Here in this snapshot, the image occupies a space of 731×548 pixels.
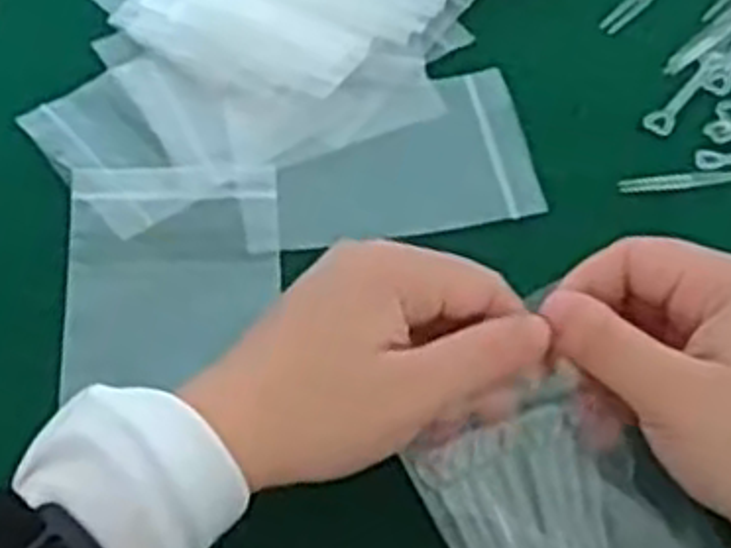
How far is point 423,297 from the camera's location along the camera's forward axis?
1.269ft

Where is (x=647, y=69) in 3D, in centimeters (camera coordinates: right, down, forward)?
(12.4, -9.0, 55.4)

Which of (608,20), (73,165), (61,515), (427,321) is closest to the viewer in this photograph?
(61,515)

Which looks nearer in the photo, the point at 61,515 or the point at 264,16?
the point at 61,515

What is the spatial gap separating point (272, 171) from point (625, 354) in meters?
0.18

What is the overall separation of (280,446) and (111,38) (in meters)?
0.25

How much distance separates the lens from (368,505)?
41.6cm

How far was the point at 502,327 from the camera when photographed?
38.7cm

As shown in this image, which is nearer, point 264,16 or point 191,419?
point 191,419

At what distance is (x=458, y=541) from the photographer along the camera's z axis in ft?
1.30

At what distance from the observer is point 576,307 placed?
39.4 centimetres

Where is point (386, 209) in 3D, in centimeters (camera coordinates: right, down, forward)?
(0.8, -2.6, 49.9)

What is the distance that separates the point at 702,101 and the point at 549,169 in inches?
3.19

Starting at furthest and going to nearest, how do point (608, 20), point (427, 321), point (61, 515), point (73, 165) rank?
point (608, 20), point (73, 165), point (427, 321), point (61, 515)

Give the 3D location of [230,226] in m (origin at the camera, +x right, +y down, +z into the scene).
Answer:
(-0.054, -0.019, 0.489)

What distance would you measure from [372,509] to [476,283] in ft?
0.28

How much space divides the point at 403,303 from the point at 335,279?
0.075ft

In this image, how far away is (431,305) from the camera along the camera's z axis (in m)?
0.39

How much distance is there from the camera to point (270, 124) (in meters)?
0.51

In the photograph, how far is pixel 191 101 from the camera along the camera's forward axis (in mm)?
520

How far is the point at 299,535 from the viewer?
414 mm

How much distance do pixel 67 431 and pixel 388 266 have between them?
0.363 ft

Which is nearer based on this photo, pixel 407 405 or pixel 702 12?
pixel 407 405
